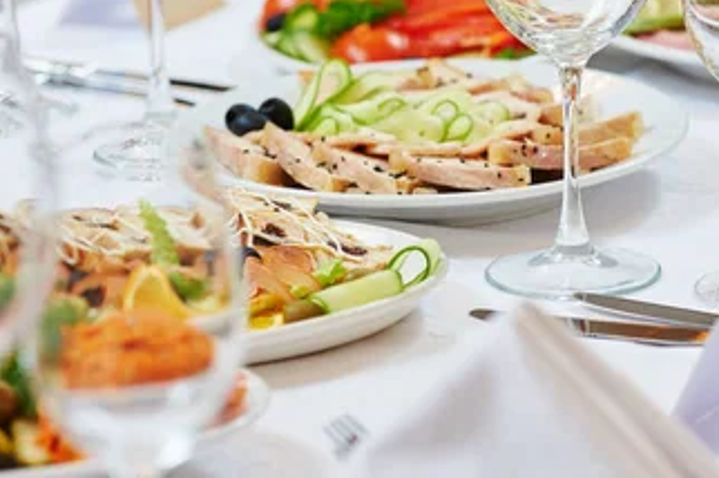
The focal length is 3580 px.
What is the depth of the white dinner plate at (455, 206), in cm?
171.8
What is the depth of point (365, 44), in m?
1.972
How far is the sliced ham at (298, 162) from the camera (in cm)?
167.7
